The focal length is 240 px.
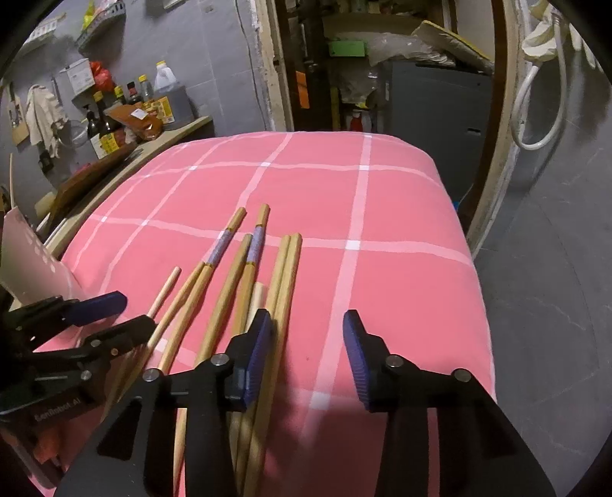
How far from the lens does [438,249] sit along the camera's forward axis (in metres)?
0.15

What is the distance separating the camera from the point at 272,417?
0.10 meters

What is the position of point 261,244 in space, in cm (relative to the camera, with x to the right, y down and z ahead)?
(-3.2, -0.8, 17.4)

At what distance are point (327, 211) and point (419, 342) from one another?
0.393ft

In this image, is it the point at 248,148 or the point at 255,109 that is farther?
the point at 255,109

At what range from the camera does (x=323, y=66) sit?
3.446 feet

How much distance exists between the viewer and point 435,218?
17.0 centimetres

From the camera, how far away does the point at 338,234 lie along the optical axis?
169mm

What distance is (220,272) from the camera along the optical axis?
0.536 feet

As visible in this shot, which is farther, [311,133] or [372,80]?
[372,80]

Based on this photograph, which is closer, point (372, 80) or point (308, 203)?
point (308, 203)

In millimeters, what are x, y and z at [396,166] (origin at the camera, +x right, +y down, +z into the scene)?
(97, -94, 221)

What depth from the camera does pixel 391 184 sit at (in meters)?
0.20

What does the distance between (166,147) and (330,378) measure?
64.7cm

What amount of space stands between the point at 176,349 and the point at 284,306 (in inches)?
3.02

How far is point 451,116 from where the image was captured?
0.71 metres

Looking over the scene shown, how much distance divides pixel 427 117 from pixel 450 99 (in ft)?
0.45

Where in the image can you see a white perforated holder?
(26,259)

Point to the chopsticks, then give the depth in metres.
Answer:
(229, 291), 0.148 metres
